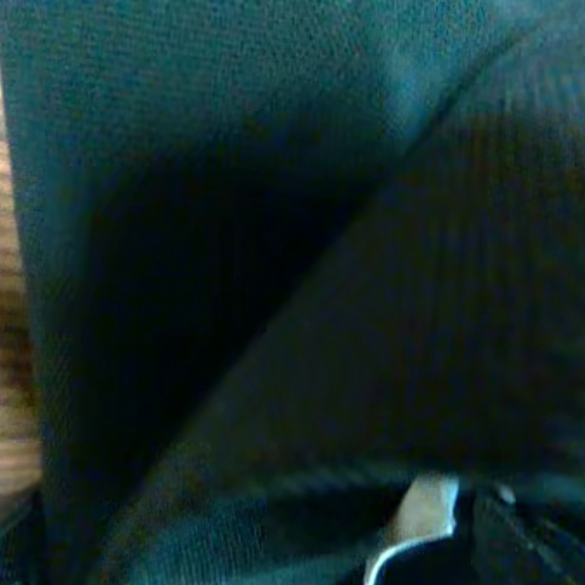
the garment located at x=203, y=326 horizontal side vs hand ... Left
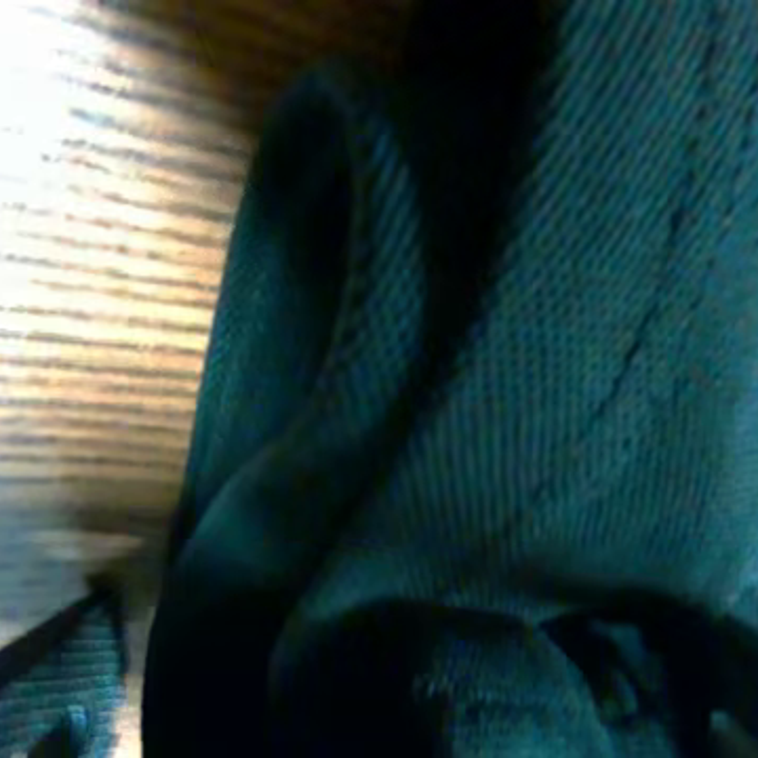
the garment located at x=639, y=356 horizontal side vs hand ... Right
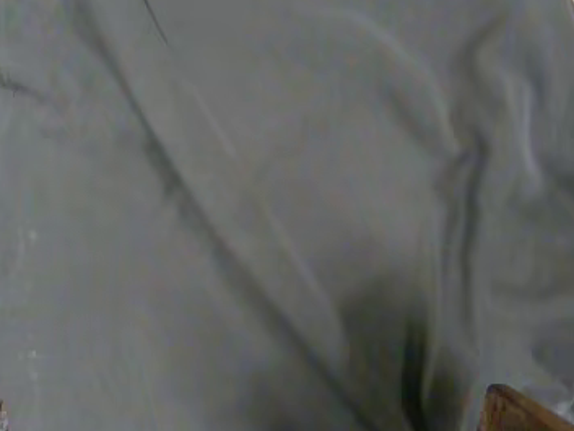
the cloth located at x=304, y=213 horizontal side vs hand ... Right
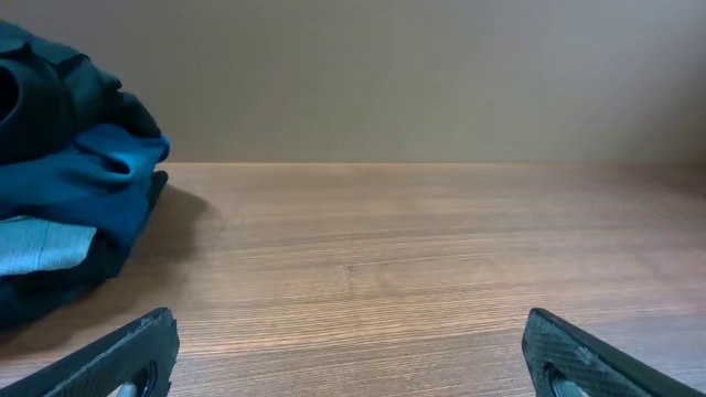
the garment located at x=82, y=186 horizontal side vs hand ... Left
